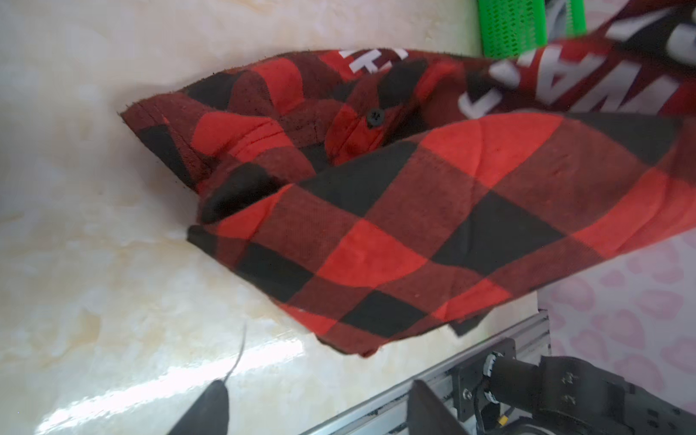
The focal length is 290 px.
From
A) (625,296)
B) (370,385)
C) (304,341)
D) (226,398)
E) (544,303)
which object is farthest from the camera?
(544,303)

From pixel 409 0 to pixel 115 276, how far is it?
45.5cm

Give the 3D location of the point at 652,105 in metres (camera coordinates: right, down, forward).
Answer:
(0.133, -0.046, 0.147)

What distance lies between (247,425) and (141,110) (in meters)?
0.224

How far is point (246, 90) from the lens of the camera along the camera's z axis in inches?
7.75

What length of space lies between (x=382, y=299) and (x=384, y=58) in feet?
0.721

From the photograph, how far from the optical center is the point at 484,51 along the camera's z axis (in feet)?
1.789

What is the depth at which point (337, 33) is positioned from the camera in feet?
1.039

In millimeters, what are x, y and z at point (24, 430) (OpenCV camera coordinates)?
(-176, 108, 131)

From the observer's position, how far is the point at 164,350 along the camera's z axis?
0.590 feet

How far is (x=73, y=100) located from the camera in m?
0.160

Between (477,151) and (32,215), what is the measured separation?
9.15 inches

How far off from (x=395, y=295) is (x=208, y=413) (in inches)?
3.70

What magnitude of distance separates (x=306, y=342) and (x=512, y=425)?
17.22 inches

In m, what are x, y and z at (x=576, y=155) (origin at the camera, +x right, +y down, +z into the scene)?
(0.090, -0.023, 0.128)

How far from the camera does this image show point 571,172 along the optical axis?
5.04 inches

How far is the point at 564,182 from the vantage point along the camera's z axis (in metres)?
0.129

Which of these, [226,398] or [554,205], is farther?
[554,205]

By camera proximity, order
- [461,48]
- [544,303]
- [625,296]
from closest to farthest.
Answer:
1. [461,48]
2. [625,296]
3. [544,303]

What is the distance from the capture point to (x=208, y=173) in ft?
0.543

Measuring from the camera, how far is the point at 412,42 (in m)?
0.412

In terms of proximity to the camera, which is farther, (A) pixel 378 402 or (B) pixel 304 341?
(A) pixel 378 402

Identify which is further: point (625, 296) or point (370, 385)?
point (625, 296)
